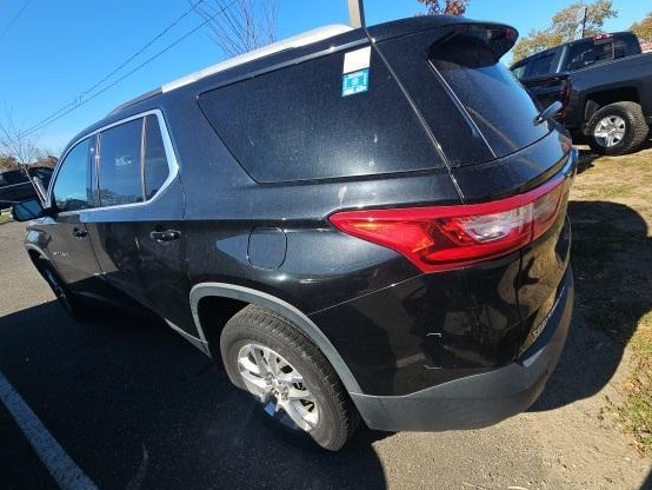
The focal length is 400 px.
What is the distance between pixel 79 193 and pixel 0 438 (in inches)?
70.2

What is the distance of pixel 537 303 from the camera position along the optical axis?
1.57 metres

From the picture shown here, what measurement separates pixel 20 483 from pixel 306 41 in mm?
2837

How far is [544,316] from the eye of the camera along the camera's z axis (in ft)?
5.46

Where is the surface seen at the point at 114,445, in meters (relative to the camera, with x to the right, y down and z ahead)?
(-1.29, 1.22, 2.43)

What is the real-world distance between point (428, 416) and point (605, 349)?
1.61m

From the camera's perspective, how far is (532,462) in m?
1.93

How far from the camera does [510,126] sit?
65.2 inches

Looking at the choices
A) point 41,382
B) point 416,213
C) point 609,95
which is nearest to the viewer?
point 416,213

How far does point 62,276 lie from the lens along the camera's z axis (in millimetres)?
3801

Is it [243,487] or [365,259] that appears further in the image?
[243,487]

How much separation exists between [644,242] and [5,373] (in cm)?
577

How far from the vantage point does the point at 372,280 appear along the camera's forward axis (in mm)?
1438

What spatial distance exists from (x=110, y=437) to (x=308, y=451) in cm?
132

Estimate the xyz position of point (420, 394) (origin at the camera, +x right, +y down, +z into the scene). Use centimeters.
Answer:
(37, 58, 158)

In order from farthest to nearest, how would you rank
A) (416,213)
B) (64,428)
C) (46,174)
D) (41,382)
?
(46,174) → (41,382) → (64,428) → (416,213)

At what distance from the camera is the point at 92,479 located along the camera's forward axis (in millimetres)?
2208

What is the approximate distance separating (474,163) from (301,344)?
1.01m

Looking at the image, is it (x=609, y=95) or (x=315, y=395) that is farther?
(x=609, y=95)

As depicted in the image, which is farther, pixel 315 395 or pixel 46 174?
pixel 46 174

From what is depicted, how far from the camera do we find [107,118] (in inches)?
109

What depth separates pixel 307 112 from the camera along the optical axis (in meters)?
1.64

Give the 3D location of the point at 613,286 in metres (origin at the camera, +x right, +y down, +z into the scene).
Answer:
(2.22, 0.32, 3.14)
